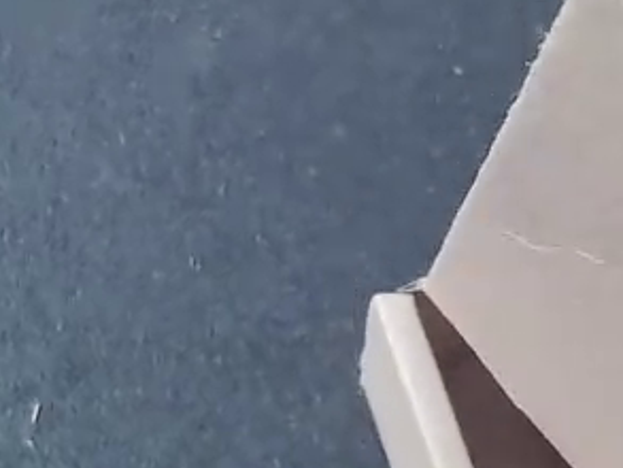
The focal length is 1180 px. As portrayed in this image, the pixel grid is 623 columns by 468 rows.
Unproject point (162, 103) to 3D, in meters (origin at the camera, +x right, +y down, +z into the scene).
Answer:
(-0.038, -0.033, 0.293)

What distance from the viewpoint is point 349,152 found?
0.950ft

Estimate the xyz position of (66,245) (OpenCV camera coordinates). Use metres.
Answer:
(-0.060, 0.003, 0.282)

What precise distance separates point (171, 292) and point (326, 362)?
41 mm

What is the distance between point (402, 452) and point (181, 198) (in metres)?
0.092

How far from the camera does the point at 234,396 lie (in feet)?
0.893

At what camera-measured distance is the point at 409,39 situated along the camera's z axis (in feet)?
0.980

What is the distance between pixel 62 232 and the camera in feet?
0.930

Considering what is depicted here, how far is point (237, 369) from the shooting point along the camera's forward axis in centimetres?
27.4

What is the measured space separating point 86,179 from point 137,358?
4.7 centimetres

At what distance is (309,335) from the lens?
277mm

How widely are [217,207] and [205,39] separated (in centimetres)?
4.6

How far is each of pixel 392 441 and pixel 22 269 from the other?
0.101 m

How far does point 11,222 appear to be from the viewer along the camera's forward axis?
0.284 meters

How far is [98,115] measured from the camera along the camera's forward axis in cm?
29.2

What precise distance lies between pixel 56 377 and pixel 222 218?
0.183 feet

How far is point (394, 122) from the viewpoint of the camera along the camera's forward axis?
29.2cm

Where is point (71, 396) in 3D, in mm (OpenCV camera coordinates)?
(-57, 38, 272)
